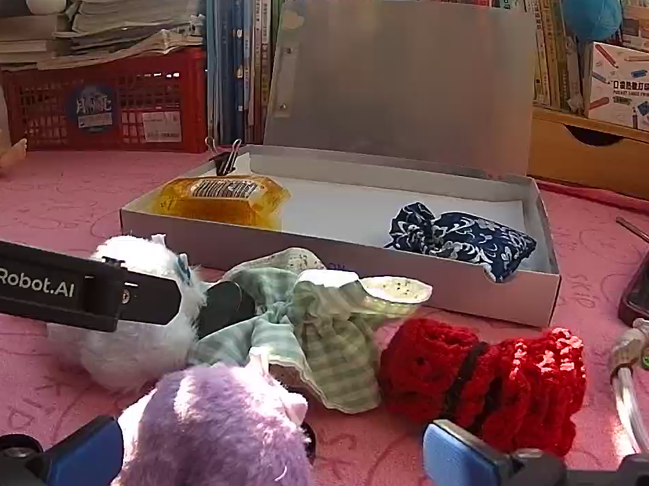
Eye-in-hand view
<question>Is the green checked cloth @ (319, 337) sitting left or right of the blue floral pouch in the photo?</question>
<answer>left</answer>
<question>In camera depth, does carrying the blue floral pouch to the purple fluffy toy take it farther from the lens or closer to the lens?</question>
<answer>closer</answer>
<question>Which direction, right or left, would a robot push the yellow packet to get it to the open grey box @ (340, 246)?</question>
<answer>right</answer>
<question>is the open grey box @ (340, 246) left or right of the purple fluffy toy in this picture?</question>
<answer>right</answer>
